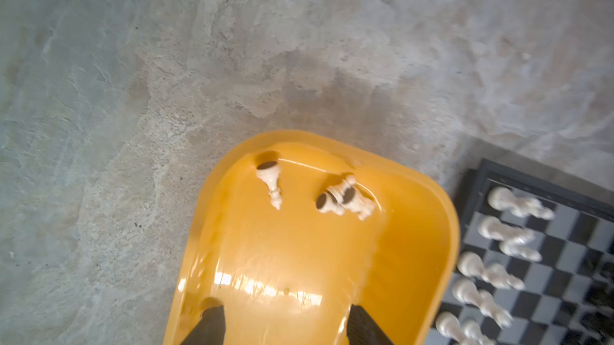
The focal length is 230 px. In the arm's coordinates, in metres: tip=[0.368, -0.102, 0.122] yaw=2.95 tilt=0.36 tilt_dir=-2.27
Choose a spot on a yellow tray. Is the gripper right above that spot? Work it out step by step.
Yellow tray: at (292, 263)
Going straight down, the gripper lands at: (261, 233)
Error right in the image ≈ 0.026 m
Error up in the image ≈ -0.028 m
Image right, in the arm's axes = (cos(yaw), sin(yaw)) = (cos(2.95), sin(2.95)) = (-0.982, 0.190)
Image up, in the arm's axes = (-sin(yaw), cos(yaw)) = (-0.190, -0.982)
Move = error right × image right + error up × image up = 0.026 × (-0.982, 0.190) + (-0.028) × (-0.190, -0.982) = (-0.020, 0.032) m
Goal = tip + move = (0.368, -0.102) + (-0.020, 0.032) = (0.348, -0.070) m
Length of the move = √((-0.020)² + 0.032²) = 0.038 m
Lined up (within 0.02 m)? 0.038 ≥ 0.02, so no
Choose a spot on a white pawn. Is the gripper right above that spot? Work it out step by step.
White pawn: at (269, 169)
Going straight down, the gripper lands at: (261, 233)
Error right in the image ≈ 0.004 m
Error up in the image ≈ 0.051 m
Image right, in the arm's axes = (cos(yaw), sin(yaw)) = (cos(2.95), sin(2.95)) = (-0.982, 0.190)
Image up, in the arm's axes = (-sin(yaw), cos(yaw)) = (-0.190, -0.982)
Move = error right × image right + error up × image up = 0.004 × (-0.982, 0.190) + 0.051 × (-0.190, -0.982) = (-0.014, -0.049) m
Goal = tip + move = (0.368, -0.102) + (-0.014, -0.049) = (0.354, -0.151) m
Length of the move = √((-0.014)² + (-0.049)²) = 0.051 m
Lined up (within 0.02 m)? 0.051 ≥ 0.02, so no
